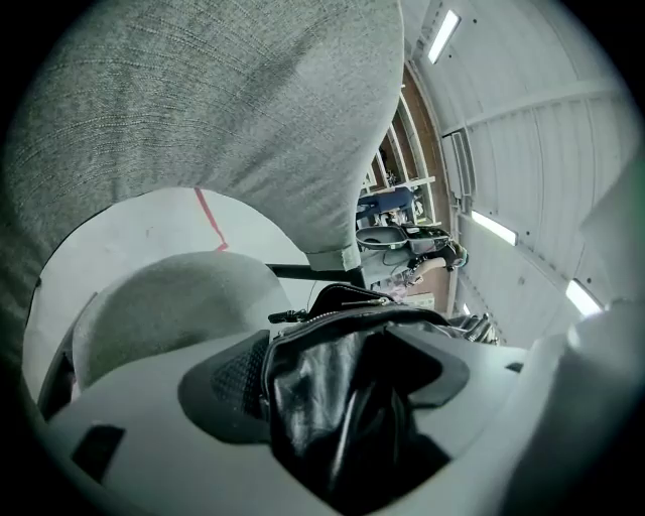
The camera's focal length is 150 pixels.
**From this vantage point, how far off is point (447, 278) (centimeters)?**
390.7 cm.

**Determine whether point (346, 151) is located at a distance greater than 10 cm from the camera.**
Yes.

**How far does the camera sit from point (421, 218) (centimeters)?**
314.2 cm.

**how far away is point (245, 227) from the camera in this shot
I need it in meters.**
0.830 m.

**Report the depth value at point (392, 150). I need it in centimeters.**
283.1 cm.

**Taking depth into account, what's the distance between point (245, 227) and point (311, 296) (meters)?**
0.797 m.

